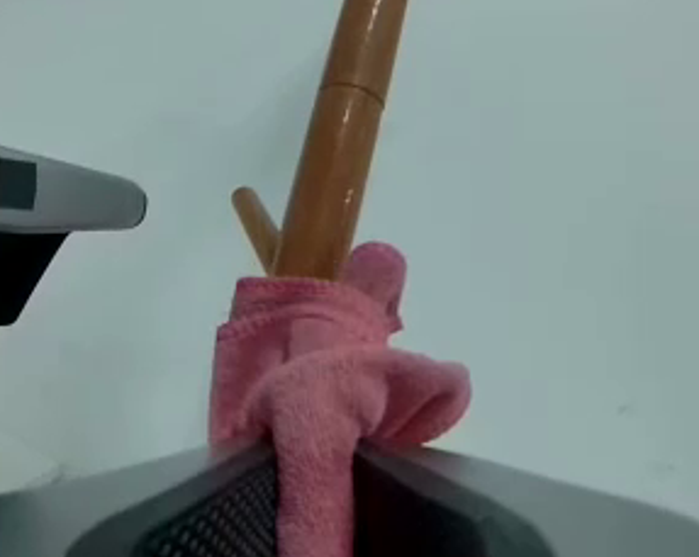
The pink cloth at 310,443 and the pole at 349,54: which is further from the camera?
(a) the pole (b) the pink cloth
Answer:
(a)
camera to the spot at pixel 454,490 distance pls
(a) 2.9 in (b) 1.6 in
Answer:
(a)
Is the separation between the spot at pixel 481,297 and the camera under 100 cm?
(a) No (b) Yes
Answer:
(b)
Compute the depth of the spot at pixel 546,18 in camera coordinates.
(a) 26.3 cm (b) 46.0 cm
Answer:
(b)
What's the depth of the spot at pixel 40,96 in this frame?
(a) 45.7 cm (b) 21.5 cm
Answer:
(a)
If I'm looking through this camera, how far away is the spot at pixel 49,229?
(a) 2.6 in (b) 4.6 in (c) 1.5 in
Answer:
(b)
